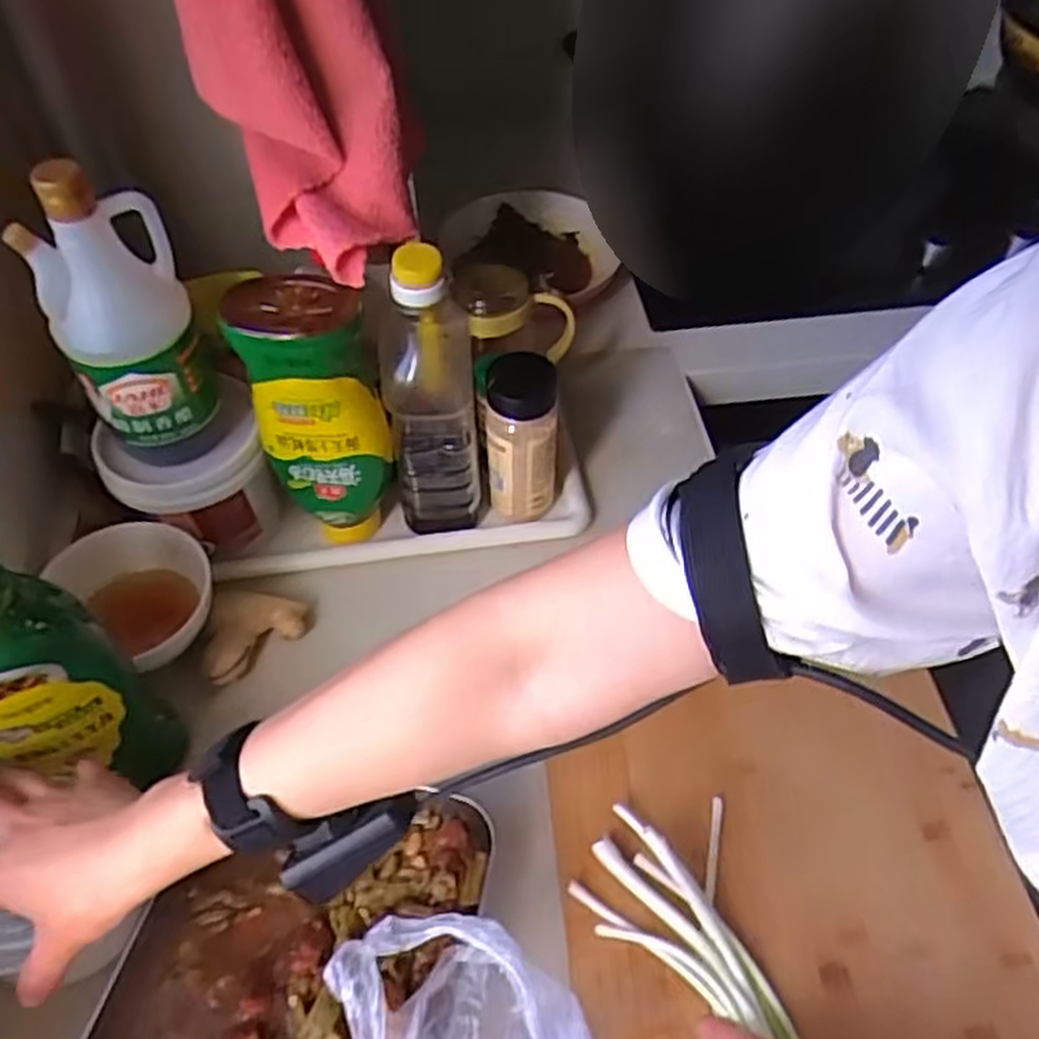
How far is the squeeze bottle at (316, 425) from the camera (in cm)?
65.5
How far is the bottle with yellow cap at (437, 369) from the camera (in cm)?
67.0
